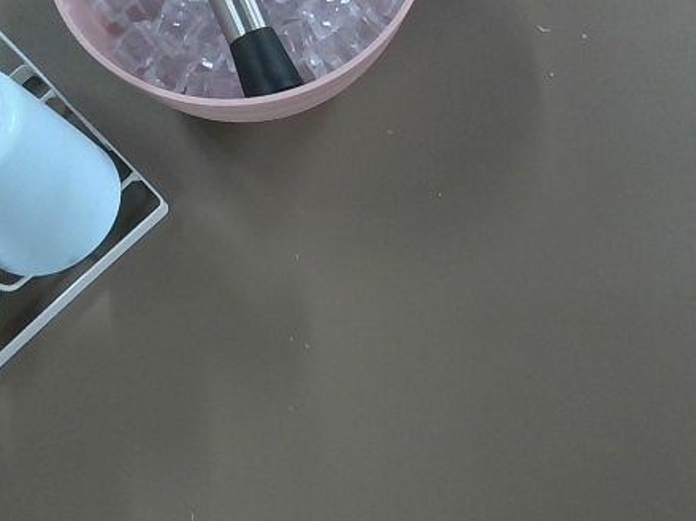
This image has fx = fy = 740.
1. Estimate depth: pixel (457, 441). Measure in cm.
About 41 cm.
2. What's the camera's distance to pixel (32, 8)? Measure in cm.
About 46 cm.
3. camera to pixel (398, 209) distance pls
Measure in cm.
About 44 cm.
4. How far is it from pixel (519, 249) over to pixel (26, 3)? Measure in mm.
About 349 mm.
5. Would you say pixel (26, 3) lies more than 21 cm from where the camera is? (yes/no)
Yes.
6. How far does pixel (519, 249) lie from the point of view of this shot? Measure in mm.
About 431 mm.
